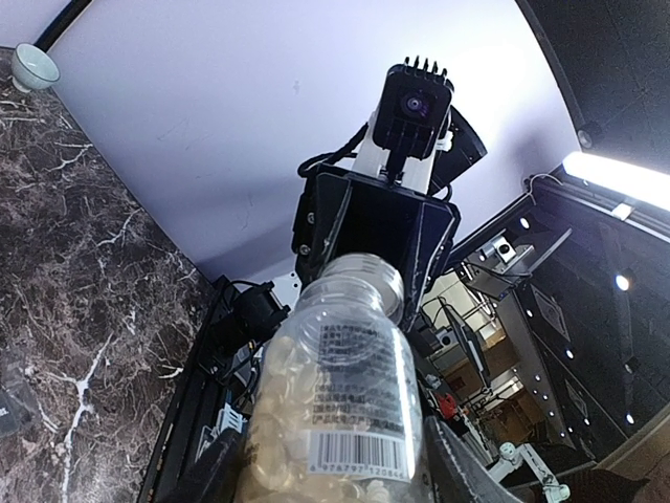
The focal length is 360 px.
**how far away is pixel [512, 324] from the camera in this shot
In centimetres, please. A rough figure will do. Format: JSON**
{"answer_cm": 514}

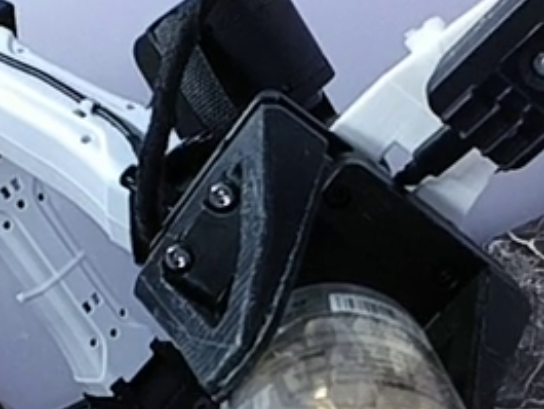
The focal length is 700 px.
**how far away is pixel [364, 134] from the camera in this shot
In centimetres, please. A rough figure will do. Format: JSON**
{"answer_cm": 21}

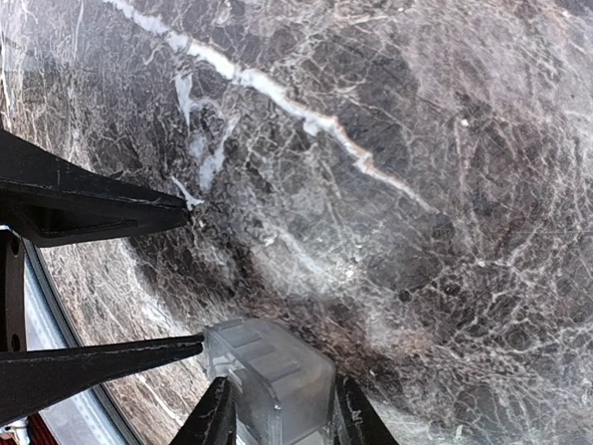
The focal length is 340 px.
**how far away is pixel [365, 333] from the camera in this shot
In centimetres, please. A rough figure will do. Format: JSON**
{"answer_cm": 9}

